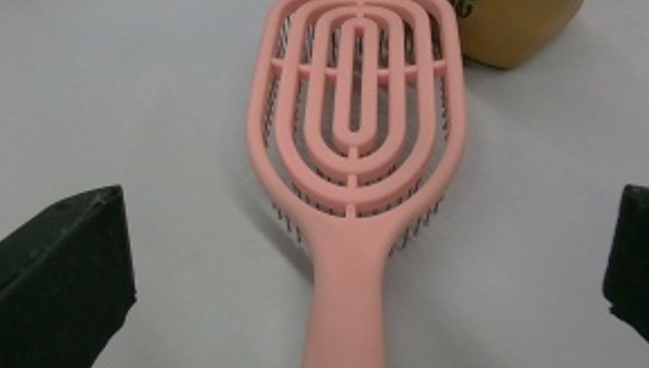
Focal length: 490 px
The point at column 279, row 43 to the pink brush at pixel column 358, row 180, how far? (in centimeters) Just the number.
6.4
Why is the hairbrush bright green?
The hairbrush isn't green; it's pink.
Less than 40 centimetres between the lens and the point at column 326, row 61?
yes
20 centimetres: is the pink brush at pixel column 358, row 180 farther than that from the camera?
no
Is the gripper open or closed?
It is open.
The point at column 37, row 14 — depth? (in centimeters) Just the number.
25.4
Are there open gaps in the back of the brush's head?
Yes, the back of the head has curved open slots in it.
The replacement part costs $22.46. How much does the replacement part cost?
The replacement part costs $22.46.
